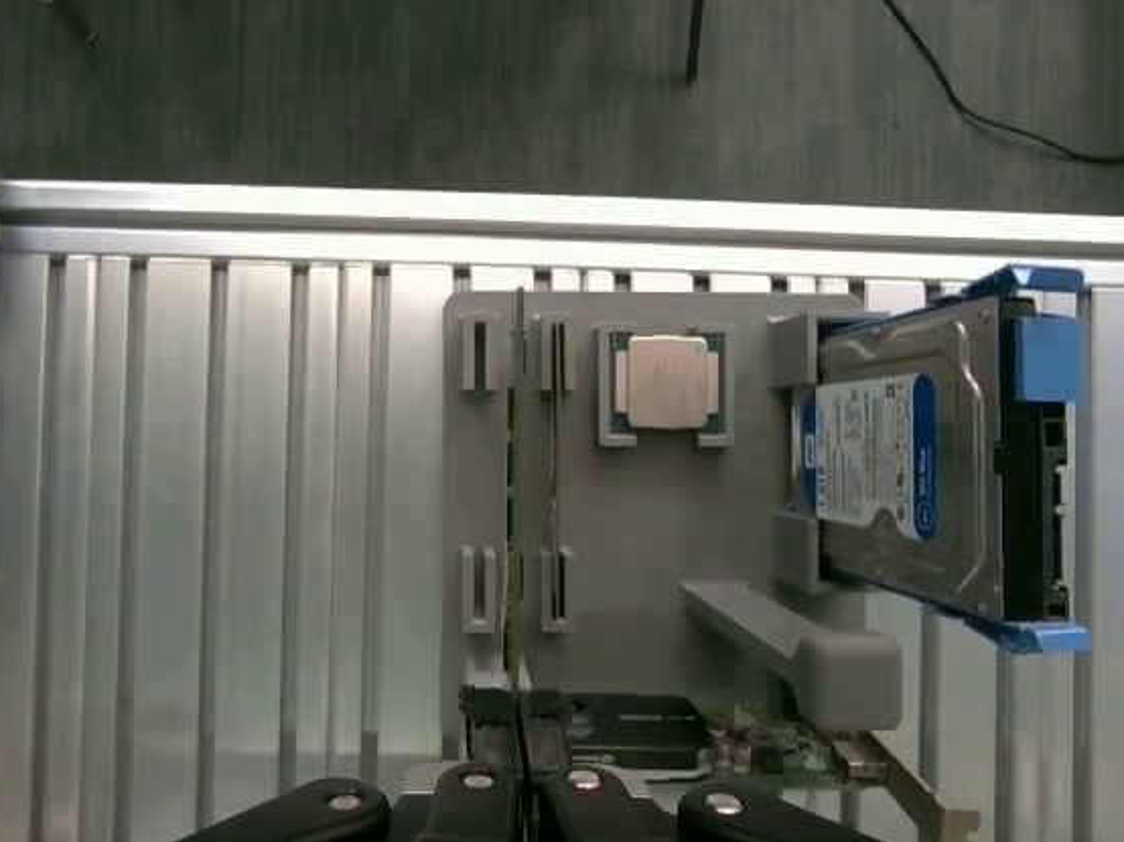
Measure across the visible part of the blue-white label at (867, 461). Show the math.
Real size ~ 5.7 cm
Endpoints: (865, 379), (869, 523)
Size in pixels = sqrt((869 - 865)**2 + (523 - 379)**2) = 144 px
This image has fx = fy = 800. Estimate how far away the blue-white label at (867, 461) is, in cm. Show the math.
Distance from the camera = focal length * real size / size in pixels = 800 * 5.7 / 144 = 31.7 cm
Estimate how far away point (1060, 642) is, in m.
0.23
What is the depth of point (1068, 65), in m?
1.31
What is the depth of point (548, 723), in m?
0.14
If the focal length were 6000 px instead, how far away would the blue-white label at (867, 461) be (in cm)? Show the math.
Distance from the camera = focal length * real size / size in pixels = 6000 * 5.7 / 144 = 237.5 cm
